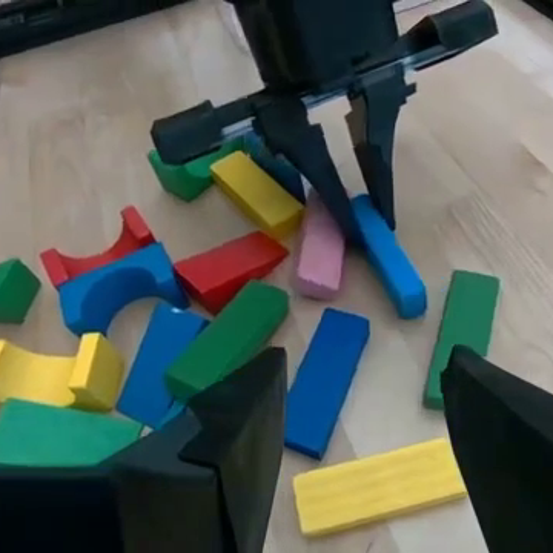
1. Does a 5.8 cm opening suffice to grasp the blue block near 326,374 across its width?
yes
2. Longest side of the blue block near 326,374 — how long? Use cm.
It measures roughly 7.2 cm.
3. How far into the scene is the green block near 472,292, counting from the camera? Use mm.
I'd estimate 256 mm.
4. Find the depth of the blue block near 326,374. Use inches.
It's about 9.5 in away.
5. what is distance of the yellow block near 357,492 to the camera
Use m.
Estimated at 0.207 m.
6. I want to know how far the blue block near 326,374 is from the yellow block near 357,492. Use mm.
Straight line: 56 mm.
